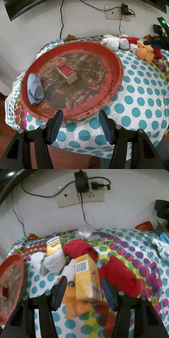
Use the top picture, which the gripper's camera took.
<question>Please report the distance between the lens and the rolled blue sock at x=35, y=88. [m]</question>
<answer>0.177 metres</answer>
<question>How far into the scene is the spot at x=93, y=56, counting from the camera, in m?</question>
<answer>0.292 metres</answer>
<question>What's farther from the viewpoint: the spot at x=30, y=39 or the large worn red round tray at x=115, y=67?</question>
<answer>the spot at x=30, y=39</answer>
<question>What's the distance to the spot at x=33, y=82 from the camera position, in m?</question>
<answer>0.186 metres</answer>
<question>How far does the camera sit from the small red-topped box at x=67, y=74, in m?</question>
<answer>0.206 metres</answer>
